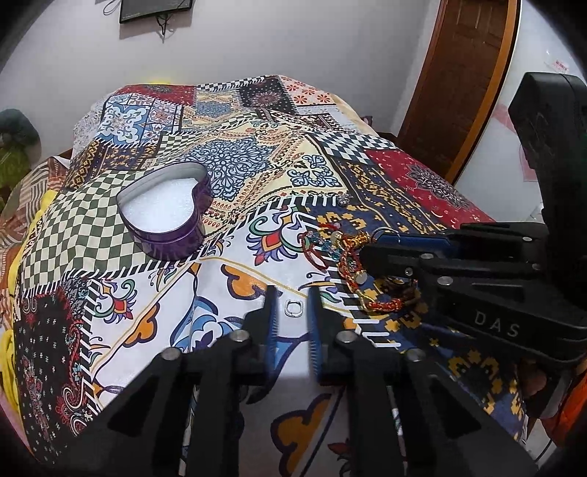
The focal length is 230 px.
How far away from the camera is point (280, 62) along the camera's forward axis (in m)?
1.10

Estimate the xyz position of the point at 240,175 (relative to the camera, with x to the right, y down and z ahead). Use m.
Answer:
(-0.061, -0.069, 0.245)

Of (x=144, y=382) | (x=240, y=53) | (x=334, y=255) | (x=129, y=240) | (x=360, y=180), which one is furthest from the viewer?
(x=240, y=53)

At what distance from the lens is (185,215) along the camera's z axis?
0.17m

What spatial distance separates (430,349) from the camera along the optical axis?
9.1 centimetres

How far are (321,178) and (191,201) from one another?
0.402 ft

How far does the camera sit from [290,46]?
1.03m

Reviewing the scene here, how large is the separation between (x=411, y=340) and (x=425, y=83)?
2196 mm

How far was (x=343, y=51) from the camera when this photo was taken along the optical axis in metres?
1.16

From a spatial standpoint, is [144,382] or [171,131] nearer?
[144,382]

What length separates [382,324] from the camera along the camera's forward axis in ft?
0.36

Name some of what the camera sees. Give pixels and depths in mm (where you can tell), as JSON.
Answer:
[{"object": "purple heart-shaped tin", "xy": [166, 220], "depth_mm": 169}, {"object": "wooden door", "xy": [462, 73]}, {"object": "small silver ring", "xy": [294, 307]}]

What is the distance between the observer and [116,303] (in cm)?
13.2

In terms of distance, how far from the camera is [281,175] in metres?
0.20

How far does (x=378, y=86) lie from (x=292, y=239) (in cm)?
197.0

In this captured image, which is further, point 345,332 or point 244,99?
point 244,99

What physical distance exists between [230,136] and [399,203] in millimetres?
255

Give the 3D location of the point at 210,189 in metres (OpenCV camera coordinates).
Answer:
(-0.084, -0.047, 0.211)
